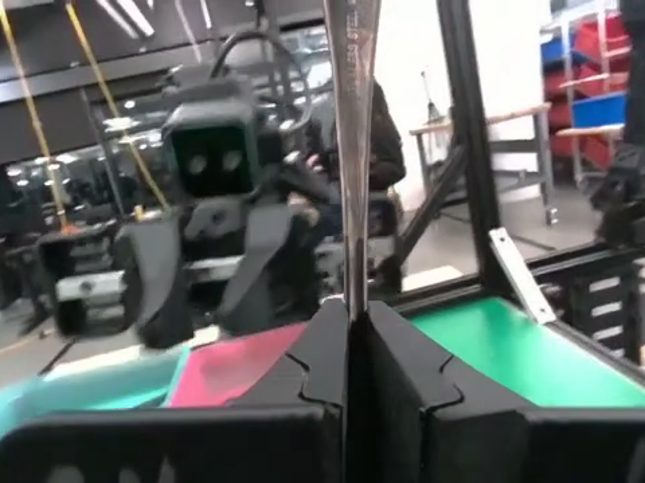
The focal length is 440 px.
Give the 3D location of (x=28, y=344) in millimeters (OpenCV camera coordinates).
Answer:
(-2366, 827, 3428)

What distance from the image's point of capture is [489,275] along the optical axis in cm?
66.1

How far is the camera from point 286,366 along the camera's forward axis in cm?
7.1

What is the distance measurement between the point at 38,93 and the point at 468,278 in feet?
14.256

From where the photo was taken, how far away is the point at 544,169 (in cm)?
384.7

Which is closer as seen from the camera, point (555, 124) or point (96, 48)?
point (96, 48)

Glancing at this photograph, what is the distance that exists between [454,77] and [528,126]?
3798 millimetres

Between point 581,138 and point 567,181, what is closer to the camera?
point 581,138

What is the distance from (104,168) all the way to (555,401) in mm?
4264

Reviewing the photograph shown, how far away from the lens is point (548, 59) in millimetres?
4121

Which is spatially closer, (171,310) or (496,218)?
(171,310)

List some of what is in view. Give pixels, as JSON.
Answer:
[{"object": "black fork", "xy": [351, 134]}]

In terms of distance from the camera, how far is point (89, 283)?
0.214m

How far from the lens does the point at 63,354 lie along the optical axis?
3.045 m

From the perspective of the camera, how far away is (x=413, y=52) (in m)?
4.603

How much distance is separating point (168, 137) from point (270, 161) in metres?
0.053

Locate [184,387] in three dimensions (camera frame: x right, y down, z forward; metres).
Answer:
(-0.155, 0.164, 0.483)

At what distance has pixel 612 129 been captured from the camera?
329.5cm
